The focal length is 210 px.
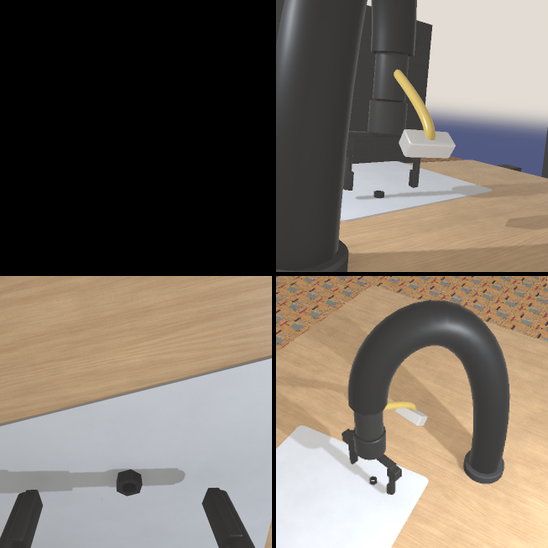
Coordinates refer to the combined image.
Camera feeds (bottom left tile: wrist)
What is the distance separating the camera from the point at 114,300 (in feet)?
0.284

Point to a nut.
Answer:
(129,478)

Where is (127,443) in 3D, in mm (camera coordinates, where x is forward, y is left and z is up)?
(129, 5, -19)

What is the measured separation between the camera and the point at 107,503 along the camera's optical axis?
16.3 centimetres

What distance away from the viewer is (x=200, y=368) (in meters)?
0.108

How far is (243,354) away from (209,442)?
0.179ft

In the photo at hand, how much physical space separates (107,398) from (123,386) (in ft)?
0.034

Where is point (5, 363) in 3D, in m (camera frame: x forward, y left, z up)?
(0.096, 0.063, 0.023)

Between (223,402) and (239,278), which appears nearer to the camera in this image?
(239,278)

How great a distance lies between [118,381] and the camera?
10.7 cm

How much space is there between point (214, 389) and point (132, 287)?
0.064 meters

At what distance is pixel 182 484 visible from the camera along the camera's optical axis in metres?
0.156

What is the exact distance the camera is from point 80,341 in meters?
0.094

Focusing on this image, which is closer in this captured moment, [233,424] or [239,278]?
[239,278]

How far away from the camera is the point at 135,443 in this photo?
0.426 feet

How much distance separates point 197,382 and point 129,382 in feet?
0.114

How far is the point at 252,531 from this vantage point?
0.204 m
